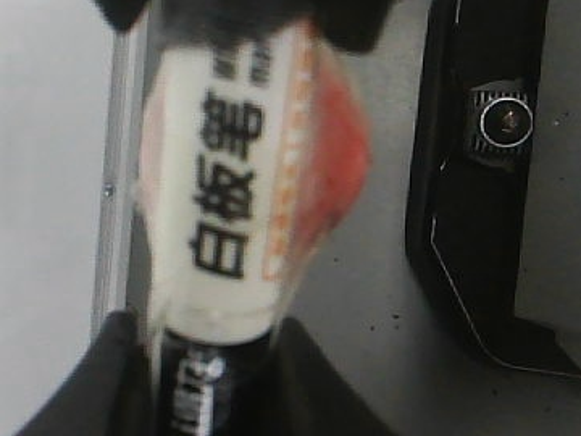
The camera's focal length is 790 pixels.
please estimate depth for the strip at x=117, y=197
32.8 cm.
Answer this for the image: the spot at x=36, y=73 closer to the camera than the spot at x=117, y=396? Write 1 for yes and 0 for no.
0
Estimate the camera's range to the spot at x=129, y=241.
33.9 cm.
